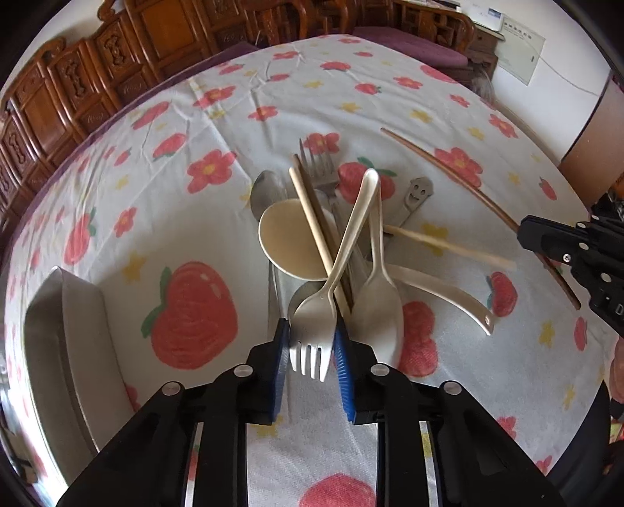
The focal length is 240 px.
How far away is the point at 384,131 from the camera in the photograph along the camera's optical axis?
206 mm

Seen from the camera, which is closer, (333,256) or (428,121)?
(333,256)

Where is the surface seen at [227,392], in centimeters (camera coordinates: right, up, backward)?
(-2.7, -4.1, -6.6)

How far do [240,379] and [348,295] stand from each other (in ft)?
0.24

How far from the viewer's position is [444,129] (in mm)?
208

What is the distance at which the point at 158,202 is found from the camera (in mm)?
195

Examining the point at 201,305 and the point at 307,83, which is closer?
the point at 201,305

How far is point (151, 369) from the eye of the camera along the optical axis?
0.14m

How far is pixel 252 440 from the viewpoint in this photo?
117mm

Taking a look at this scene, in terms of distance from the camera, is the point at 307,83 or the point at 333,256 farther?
the point at 307,83

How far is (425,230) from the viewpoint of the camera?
162 millimetres

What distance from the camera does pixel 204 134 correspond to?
0.749ft

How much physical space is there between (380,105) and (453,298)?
0.23m

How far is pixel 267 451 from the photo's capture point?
4.49 inches

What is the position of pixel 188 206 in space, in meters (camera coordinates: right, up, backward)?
(-0.109, 0.052, -0.188)

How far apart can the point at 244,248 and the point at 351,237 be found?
0.08 m

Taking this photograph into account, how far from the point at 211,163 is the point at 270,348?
192 millimetres

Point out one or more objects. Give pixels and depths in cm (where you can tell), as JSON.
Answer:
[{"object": "white plastic fork", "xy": [316, 324], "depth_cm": 11.5}, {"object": "steel tray", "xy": [58, 351]}, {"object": "metal fork", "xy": [316, 169], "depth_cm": 19.0}, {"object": "flowered tablecloth", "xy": [390, 98], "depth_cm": 23.4}]
